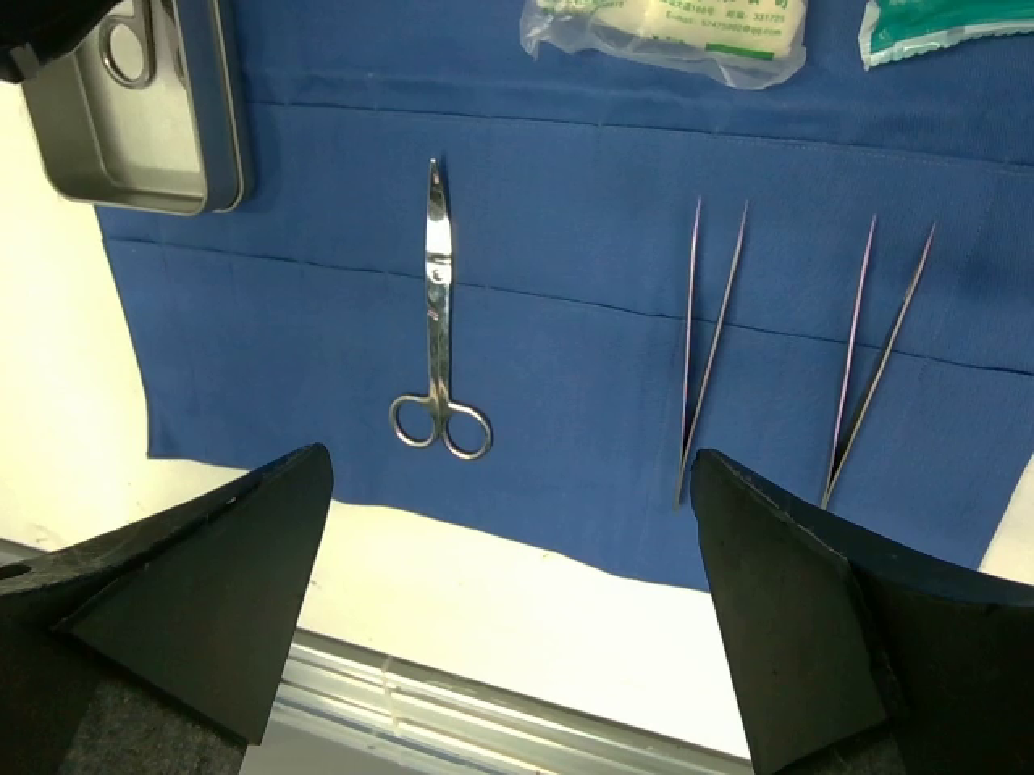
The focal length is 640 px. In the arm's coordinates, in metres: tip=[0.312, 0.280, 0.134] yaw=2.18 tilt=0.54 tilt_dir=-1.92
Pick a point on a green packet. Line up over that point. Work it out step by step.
Green packet: pixel (899, 28)
Going straight down, the gripper lands at: (617, 310)
Offset right in the picture: about 0.078 m
Offset up in the picture: about 0.096 m
Picture right, in the arm's axes = (cos(yaw), sin(yaw)) = (cos(2.18), sin(2.18)) = (-0.572, 0.820)
Picture up, in the arm's axes = (-sin(yaw), cos(yaw)) = (-0.820, -0.572)
Move = offset right * picture right + offset up * picture up = 0.078 * (-0.572, 0.820) + 0.096 * (-0.820, -0.572) = (-0.123, 0.009) m
Goal = tip + move = (0.312, 0.280) + (-0.123, 0.009) = (0.189, 0.289) m
Length of the move = sqrt((-0.123)^2 + 0.009^2) = 0.123 m
Already lined up (within 0.02 m)? 0.123 >= 0.02, so no
